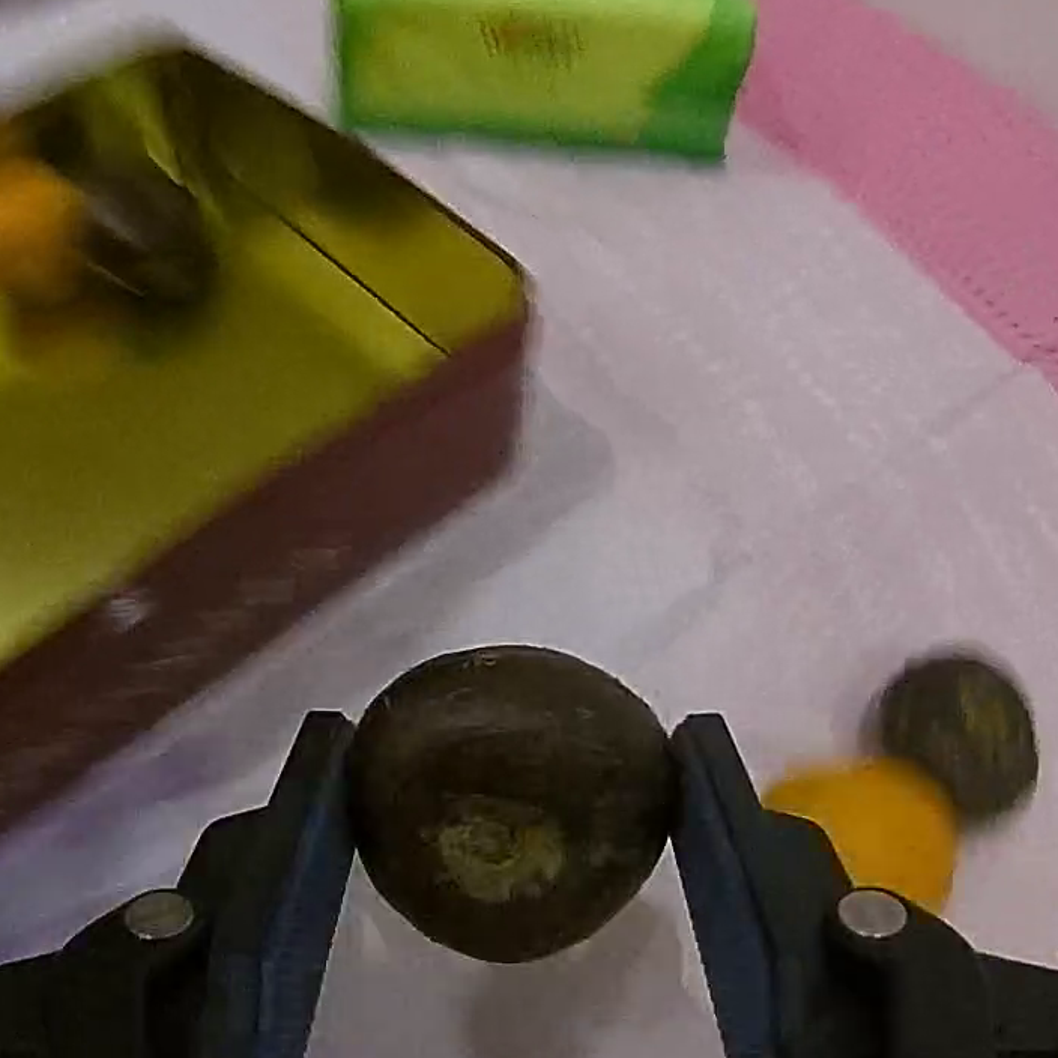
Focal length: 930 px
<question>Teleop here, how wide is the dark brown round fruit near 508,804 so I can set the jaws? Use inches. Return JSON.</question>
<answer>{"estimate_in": 1.5}</answer>
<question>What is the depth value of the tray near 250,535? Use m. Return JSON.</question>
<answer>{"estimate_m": 0.155}</answer>
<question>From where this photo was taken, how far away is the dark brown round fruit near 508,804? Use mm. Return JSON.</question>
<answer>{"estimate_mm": 102}</answer>
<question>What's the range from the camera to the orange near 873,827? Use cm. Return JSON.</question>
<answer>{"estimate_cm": 13.9}</answer>
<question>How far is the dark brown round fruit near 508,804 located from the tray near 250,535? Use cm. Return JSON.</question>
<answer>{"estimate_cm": 7.5}</answer>
